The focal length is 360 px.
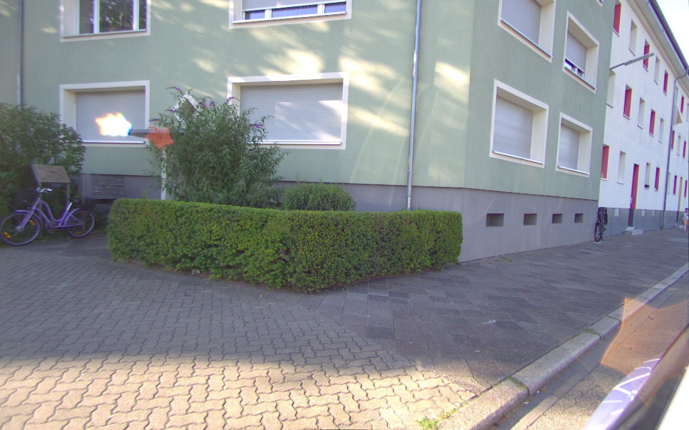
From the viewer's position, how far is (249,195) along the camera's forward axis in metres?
6.05

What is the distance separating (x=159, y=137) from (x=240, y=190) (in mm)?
1712

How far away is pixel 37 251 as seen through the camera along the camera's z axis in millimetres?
6355

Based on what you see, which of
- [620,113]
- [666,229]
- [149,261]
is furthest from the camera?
[666,229]

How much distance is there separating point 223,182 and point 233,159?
0.43 meters

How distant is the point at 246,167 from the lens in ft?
22.3

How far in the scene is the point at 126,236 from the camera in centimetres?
568

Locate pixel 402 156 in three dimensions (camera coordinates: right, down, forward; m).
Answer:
(1.38, -1.17, 7.90)

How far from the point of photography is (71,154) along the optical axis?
28.9 ft

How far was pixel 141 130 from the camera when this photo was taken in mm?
8403

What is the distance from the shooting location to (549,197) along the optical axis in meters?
10.6

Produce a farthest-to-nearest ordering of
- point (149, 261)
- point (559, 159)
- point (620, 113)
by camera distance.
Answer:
1. point (620, 113)
2. point (559, 159)
3. point (149, 261)

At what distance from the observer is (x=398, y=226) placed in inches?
240

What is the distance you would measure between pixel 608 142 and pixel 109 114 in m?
18.7

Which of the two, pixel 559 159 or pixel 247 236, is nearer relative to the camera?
pixel 247 236

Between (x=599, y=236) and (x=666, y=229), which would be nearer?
(x=599, y=236)

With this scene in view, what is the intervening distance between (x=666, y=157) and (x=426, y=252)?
25.3m

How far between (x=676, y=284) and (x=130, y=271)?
10100mm

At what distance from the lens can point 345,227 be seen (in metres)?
5.23

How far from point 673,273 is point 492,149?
493 centimetres

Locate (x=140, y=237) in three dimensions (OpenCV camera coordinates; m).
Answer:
(-3.15, 0.40, 5.62)

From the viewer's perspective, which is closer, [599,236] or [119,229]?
[119,229]

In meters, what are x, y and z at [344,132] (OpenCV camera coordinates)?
(0.11, -1.76, 8.27)
